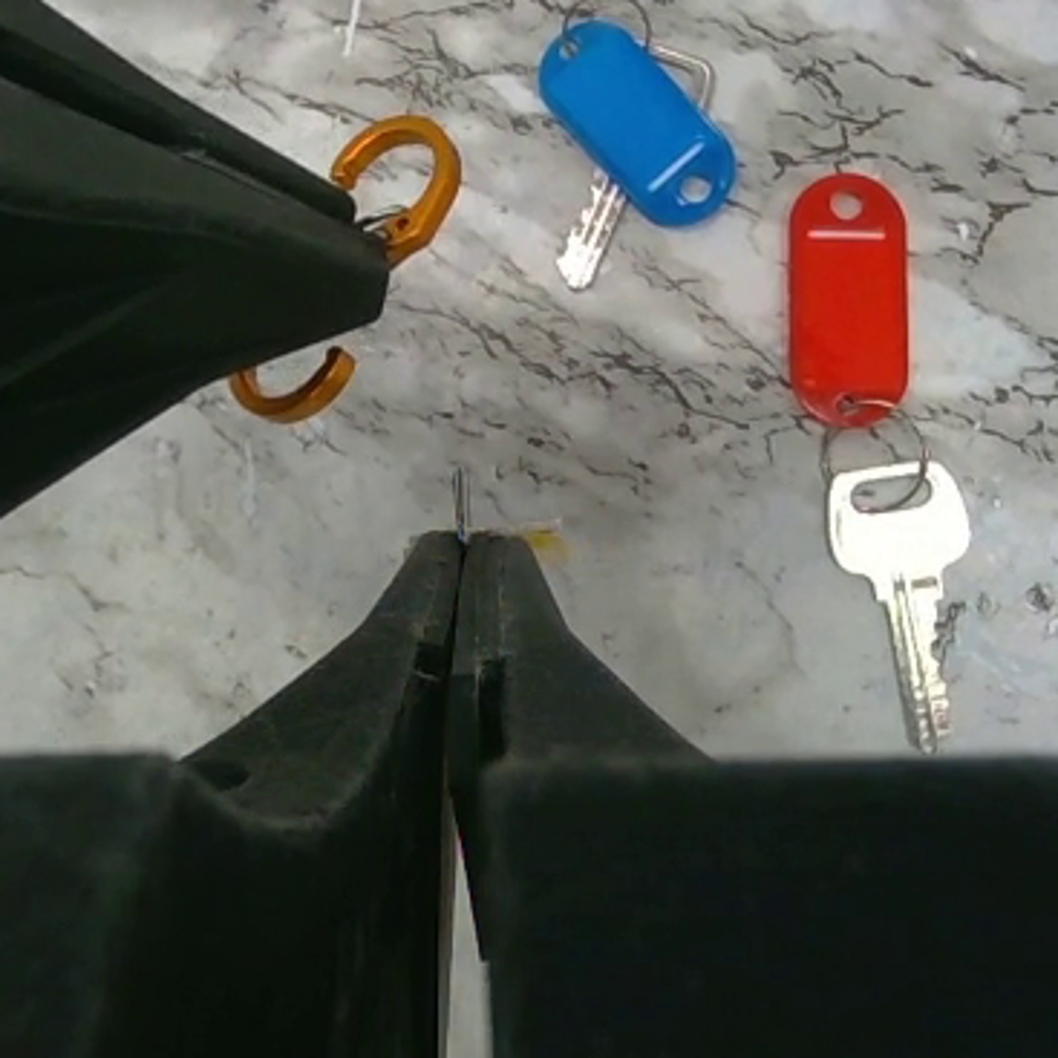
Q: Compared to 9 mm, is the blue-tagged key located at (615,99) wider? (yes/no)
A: yes
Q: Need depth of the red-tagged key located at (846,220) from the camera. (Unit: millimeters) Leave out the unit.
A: 216
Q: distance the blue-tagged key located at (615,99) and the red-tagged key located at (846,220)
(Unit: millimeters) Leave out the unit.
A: 51
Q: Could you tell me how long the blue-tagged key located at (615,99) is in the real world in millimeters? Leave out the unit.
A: 48
